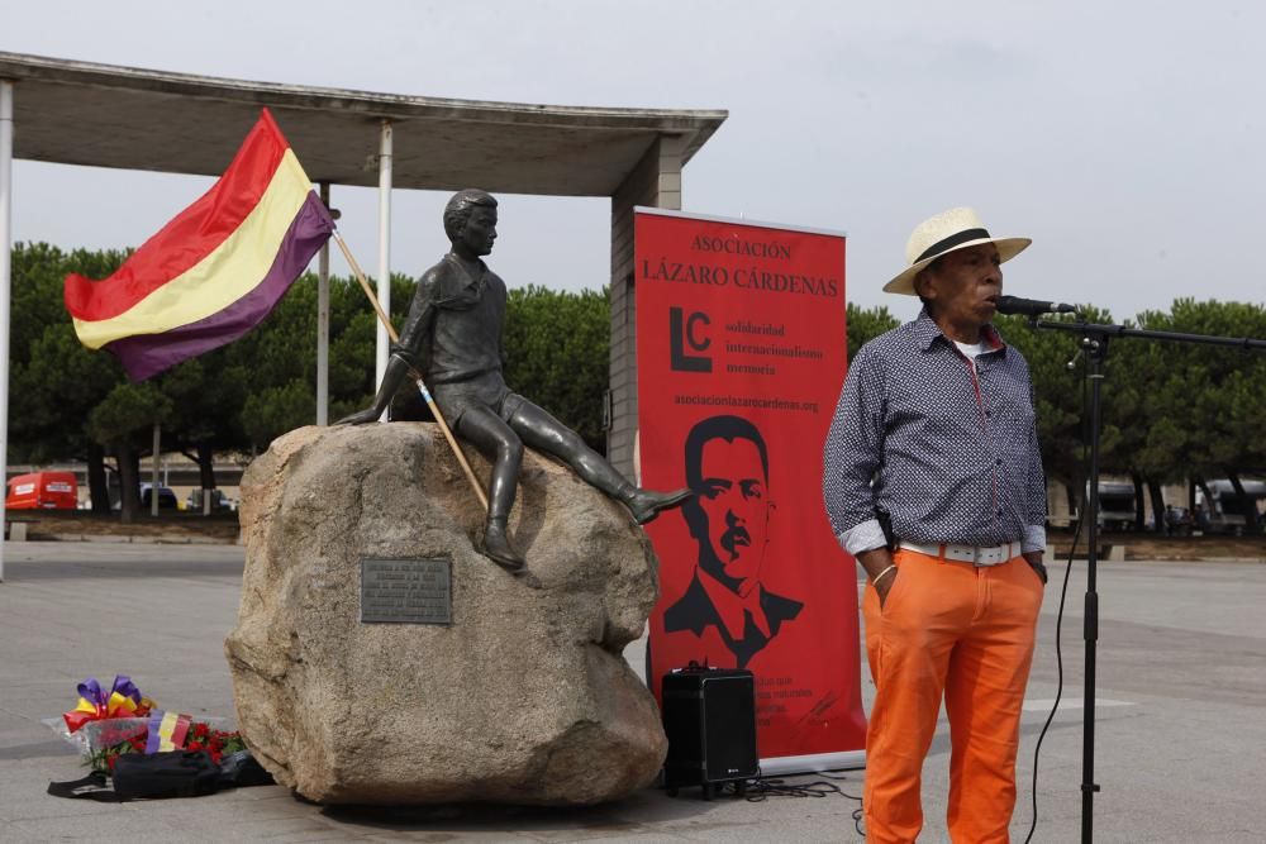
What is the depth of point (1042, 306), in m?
4.34
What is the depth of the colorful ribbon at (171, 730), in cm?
694.1
